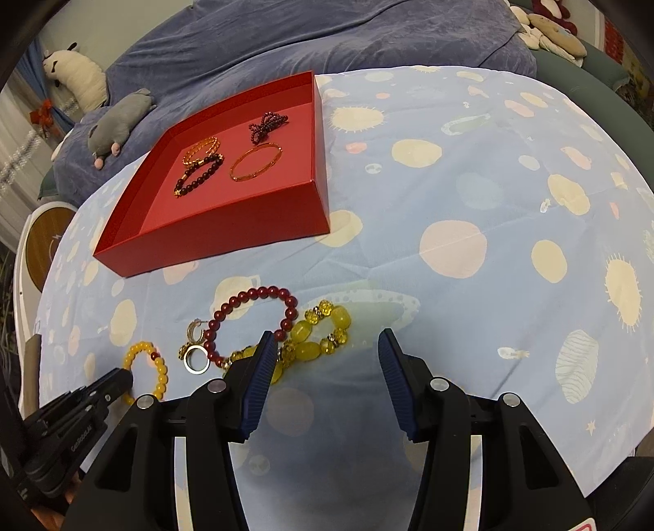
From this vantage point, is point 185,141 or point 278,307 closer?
point 278,307

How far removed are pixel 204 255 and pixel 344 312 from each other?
127 millimetres

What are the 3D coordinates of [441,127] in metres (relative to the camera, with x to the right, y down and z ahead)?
(0.117, -0.153, 0.212)

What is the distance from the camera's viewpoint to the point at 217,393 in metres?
0.069

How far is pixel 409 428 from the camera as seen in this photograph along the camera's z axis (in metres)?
0.067

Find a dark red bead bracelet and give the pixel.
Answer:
(252, 322)

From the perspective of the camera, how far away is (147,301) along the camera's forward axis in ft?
0.632

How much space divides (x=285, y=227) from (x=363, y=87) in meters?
0.277

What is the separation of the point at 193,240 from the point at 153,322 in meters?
0.084

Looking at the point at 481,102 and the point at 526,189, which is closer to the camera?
the point at 526,189

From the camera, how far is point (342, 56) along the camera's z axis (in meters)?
0.584

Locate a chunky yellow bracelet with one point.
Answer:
(323, 330)

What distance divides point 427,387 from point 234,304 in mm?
136

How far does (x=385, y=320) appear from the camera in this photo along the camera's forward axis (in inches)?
5.55

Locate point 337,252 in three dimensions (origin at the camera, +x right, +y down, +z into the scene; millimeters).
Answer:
(6, -15, 169)

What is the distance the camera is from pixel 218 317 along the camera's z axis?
164mm

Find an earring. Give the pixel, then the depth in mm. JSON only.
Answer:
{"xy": [196, 351], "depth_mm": 159}

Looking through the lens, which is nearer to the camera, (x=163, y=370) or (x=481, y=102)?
(x=163, y=370)

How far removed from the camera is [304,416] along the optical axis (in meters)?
0.126

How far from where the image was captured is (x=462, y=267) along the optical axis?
0.143m
